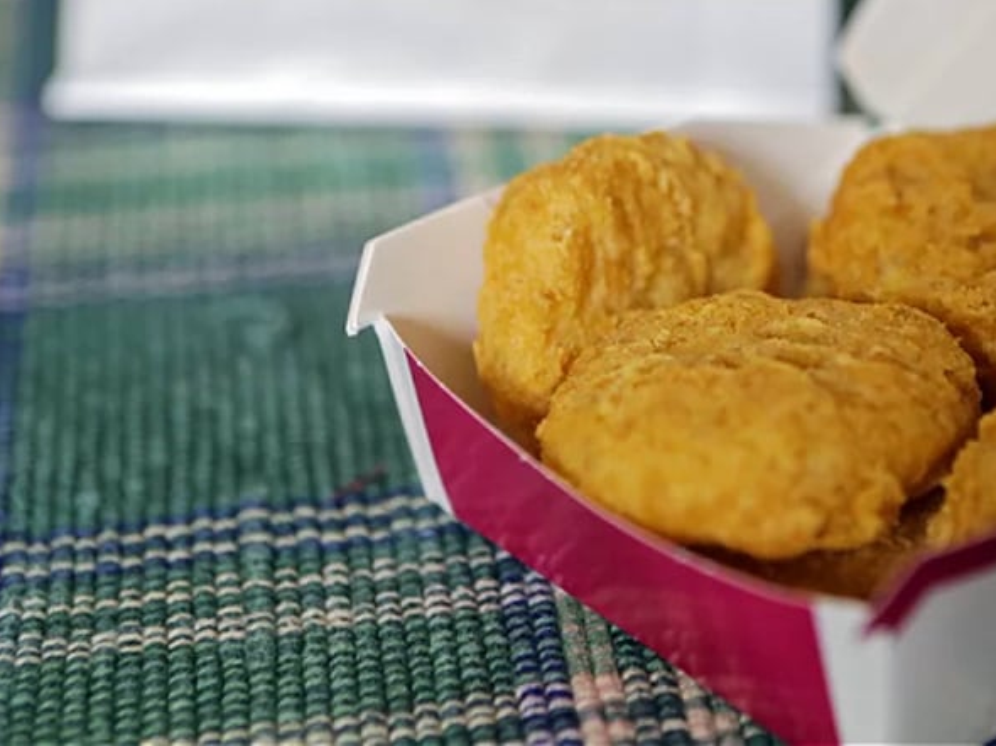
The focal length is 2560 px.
Prompt: What is the distance between the camera and the golden brown nugget at (763, 421)? Tell me briefly.
Response: Along the camera's viewing axis, the golden brown nugget at (763, 421) is 0.281 m out.

Prompt: how long the golden brown nugget at (763, 421) in real life
Tell me briefly.
Response: The longest visible dimension of the golden brown nugget at (763, 421) is 0.049 m.

